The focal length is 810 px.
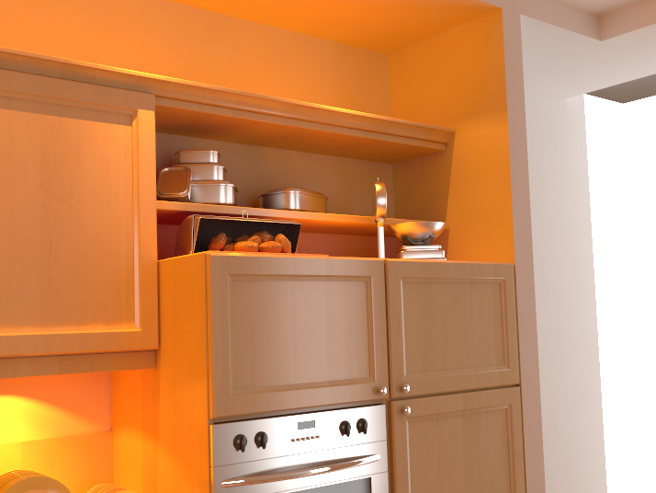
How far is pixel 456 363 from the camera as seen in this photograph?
2578 mm

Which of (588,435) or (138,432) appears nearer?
(138,432)

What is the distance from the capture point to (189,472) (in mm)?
2090

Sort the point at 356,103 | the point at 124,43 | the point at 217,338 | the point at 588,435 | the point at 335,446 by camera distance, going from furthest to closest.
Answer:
the point at 588,435 → the point at 356,103 → the point at 124,43 → the point at 335,446 → the point at 217,338

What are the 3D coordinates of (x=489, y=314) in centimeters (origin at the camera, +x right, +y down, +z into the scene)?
(54, 22, 270)

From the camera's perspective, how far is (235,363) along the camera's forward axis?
2.08 metres

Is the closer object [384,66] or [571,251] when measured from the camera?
[384,66]

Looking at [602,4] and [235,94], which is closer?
[235,94]

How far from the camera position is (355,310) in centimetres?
234

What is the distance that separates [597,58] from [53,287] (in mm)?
2480

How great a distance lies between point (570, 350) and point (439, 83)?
5.18 feet

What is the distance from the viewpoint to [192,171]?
2.54 m

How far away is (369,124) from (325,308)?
2.66 feet

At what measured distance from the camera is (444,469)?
2501 mm

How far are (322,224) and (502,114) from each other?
75cm

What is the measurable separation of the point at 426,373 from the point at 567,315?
5.53 feet

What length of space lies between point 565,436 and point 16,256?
2759 mm

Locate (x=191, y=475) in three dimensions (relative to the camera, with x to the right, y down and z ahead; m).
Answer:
(-0.35, 0.58, 2.08)

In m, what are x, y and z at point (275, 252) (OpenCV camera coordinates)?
(-0.15, 0.02, 2.31)

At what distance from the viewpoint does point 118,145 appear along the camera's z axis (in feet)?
7.32

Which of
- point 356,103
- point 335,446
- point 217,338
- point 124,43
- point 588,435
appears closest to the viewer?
point 217,338

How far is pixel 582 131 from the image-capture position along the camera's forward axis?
13.6 feet

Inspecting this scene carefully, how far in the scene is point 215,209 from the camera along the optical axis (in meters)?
2.42
